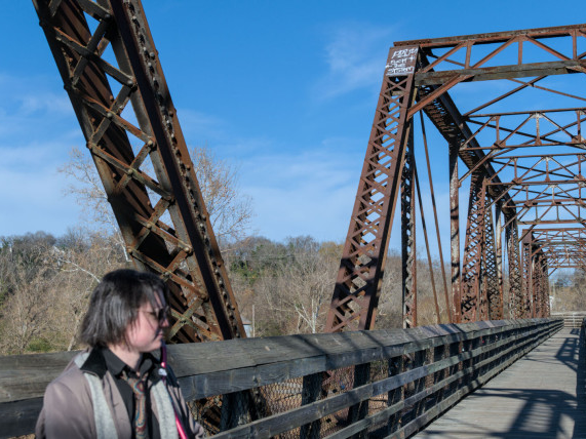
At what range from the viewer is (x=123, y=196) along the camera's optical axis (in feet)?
12.8

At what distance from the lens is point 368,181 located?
966 centimetres

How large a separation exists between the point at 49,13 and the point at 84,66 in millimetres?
309

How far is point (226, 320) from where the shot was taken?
14.1 feet

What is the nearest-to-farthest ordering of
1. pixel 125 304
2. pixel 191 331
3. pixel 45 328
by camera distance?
pixel 125 304 < pixel 191 331 < pixel 45 328

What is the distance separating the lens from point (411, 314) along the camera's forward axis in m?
10.4

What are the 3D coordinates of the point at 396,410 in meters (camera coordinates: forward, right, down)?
(6.75, 1.02, 1.89)

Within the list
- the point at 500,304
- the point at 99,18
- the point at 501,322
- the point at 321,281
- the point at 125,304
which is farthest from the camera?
the point at 321,281

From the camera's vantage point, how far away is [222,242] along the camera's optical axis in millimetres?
31590

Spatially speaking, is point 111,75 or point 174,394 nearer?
point 174,394

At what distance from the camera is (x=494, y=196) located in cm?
2737

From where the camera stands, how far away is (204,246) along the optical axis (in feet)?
13.6

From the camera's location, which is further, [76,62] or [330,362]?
[330,362]

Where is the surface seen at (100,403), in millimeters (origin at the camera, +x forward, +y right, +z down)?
(1931, -548, 523)

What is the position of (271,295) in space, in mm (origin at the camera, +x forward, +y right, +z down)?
(51453, -1627, 5769)

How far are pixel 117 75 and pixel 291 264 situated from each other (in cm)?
5625

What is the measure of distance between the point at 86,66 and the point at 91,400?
2335mm

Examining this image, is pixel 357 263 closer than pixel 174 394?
No

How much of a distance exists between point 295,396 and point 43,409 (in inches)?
137

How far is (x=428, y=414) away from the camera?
26.6ft

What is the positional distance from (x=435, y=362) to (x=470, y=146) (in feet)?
38.4

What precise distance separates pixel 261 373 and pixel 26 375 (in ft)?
6.12

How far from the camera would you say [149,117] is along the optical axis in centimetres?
377
